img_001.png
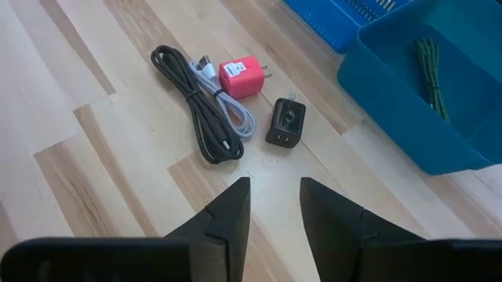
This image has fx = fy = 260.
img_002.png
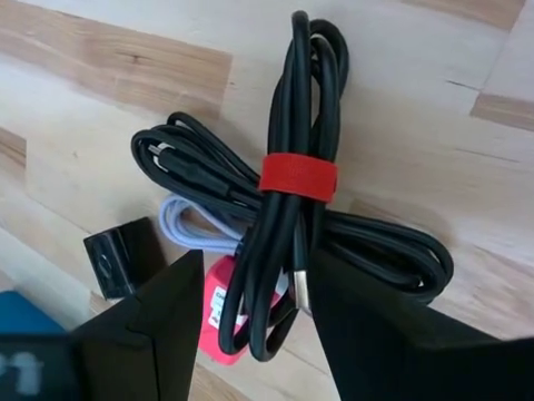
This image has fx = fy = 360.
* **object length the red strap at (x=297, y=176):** 26 millimetres
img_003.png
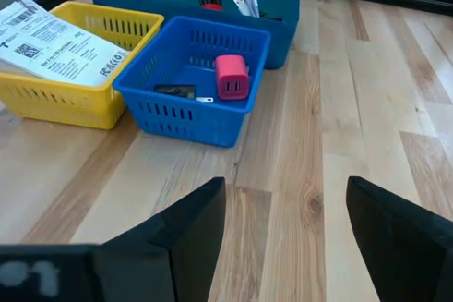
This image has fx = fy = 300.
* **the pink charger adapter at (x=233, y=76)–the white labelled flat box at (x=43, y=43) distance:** 169 millimetres
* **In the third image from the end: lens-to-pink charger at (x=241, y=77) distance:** 258 millimetres
